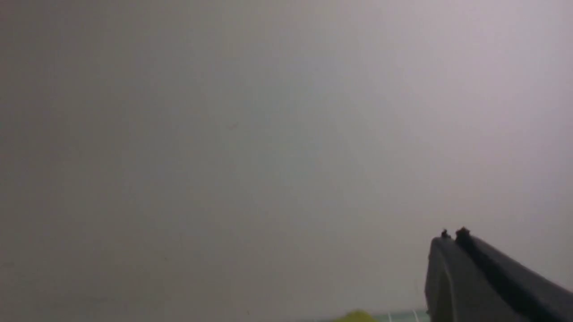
<question>Which sits further from the lens, the surface at 407,229 or the surface at 18,124?
(a) the surface at 407,229
(b) the surface at 18,124</question>
<answer>(a) the surface at 407,229</answer>
<question>How much distance separates the camera from the surface at 73,242?
(a) 126.7 cm
(b) 612.3 cm
(c) 278.5 cm
(d) 57.6 cm</question>
<answer>(d) 57.6 cm</answer>
<question>What's the z-distance of the surface at 539,38 from the camera?
(a) 85.5 cm
(b) 132.0 cm
(c) 55.3 cm</question>
<answer>(c) 55.3 cm</answer>
<question>What is the depth value of the surface at 413,279?
(a) 30.5 cm
(b) 64.3 cm
(c) 135.5 cm</question>
<answer>(b) 64.3 cm</answer>
<question>What is the depth value of the surface at 156,179?
(a) 56.3 cm
(b) 101.8 cm</question>
<answer>(a) 56.3 cm</answer>
<question>How far does the surface at 407,229 sit from the surface at 18,124?
(a) 26.1 cm
(b) 55.8 cm</question>
<answer>(b) 55.8 cm</answer>
